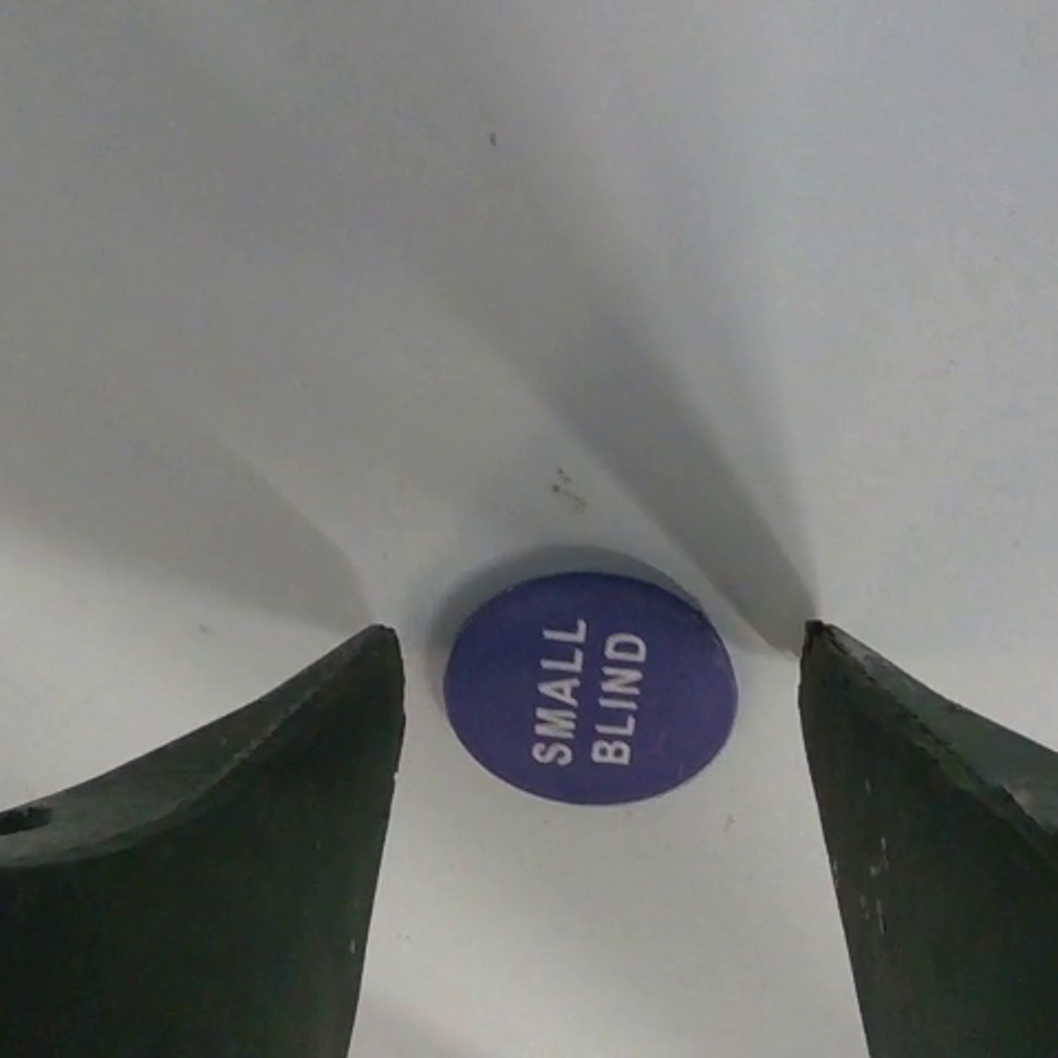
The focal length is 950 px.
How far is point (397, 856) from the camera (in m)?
0.183
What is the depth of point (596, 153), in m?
0.114
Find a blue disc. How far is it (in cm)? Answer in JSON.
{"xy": [591, 684], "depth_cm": 15.3}
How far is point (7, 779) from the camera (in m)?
0.176
